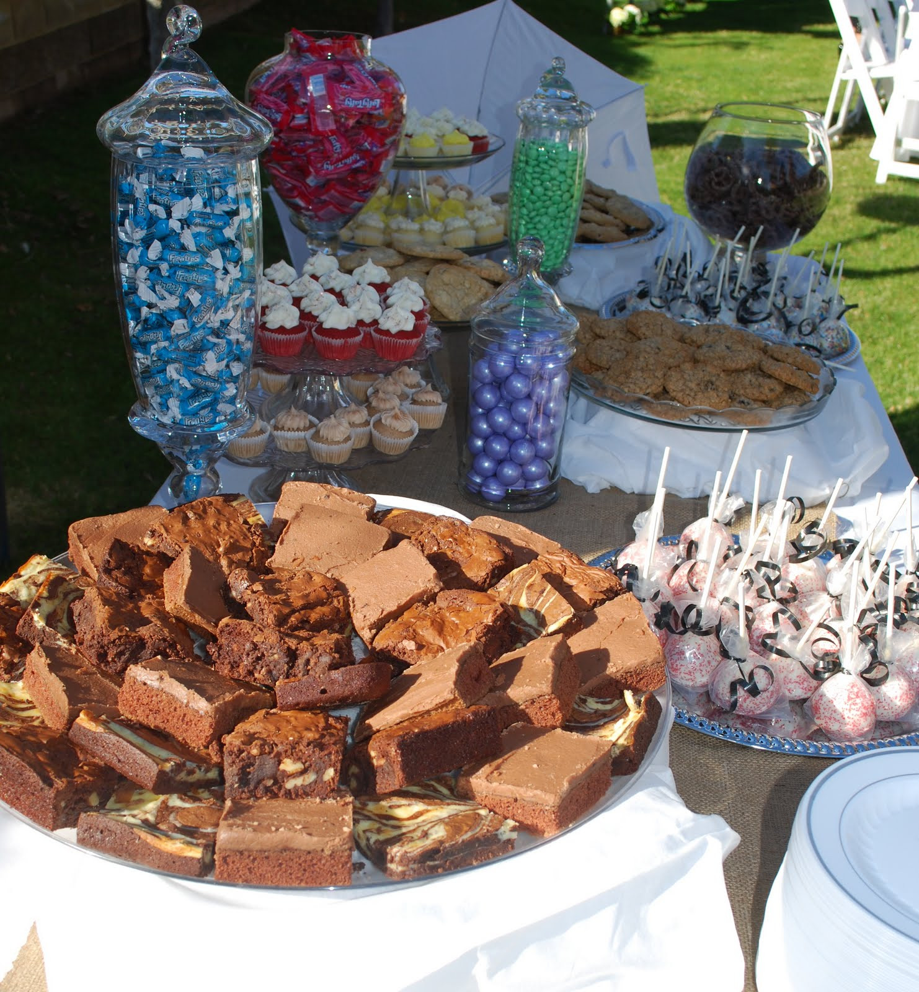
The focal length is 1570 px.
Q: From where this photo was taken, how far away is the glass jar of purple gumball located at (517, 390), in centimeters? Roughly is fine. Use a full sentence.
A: Seen from the camera, the glass jar of purple gumball located at (517, 390) lies at a depth of 147 cm.
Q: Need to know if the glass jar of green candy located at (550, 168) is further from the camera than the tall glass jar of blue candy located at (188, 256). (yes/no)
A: yes
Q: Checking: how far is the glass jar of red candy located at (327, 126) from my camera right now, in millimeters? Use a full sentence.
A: The glass jar of red candy located at (327, 126) lies at roughly 1658 mm from the camera.
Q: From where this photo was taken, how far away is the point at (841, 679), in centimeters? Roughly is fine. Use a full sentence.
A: Measured from the camera, the point at (841, 679) is 121 cm away.
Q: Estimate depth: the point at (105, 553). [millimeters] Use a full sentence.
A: The camera is separated from the point at (105, 553) by 1190 mm.
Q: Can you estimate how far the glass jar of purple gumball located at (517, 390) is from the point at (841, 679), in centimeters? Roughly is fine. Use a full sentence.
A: The direct distance between the point at (841, 679) and the glass jar of purple gumball located at (517, 390) works out to 43 cm.
